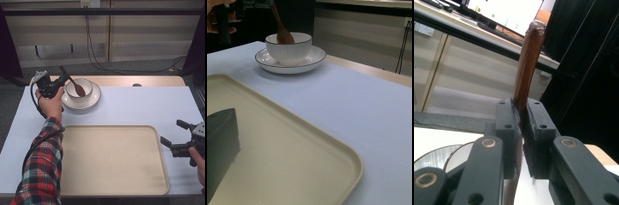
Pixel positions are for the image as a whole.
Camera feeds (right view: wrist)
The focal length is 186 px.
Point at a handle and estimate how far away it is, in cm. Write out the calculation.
Position in the image: (528, 64)
Edge pixels: (515, 105), (539, 21)
Size in the image = √((539 − 515)² + (105 − 21)²) = 87 px
True size ≈ 4.1 cm
Depth = focal length × true size / size in the image = 186 × 4.1 / 87 = 8.8 cm
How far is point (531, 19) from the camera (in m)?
1.76
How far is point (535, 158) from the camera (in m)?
0.08
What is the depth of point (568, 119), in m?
1.54
